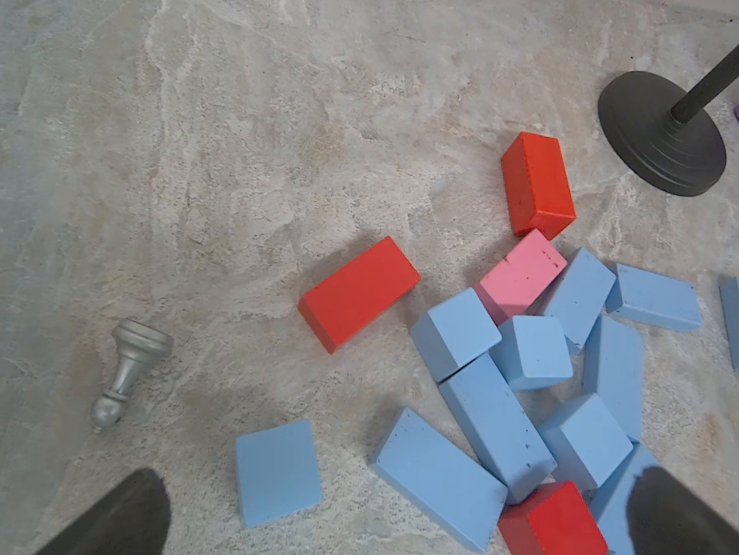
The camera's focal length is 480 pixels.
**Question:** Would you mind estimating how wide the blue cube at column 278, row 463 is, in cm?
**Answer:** Around 2.9 cm across.

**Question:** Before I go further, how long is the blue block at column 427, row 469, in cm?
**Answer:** Around 5.9 cm, longest side.

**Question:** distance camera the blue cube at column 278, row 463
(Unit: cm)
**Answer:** The blue cube at column 278, row 463 sits about 18.2 cm away.

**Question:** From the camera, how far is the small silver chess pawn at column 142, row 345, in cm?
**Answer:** It's about 19.5 cm away.

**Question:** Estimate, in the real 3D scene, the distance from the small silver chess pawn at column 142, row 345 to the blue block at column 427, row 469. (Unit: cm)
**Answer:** I get 13.0 cm.

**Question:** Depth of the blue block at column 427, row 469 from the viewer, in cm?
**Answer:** Looks like 21.4 cm.

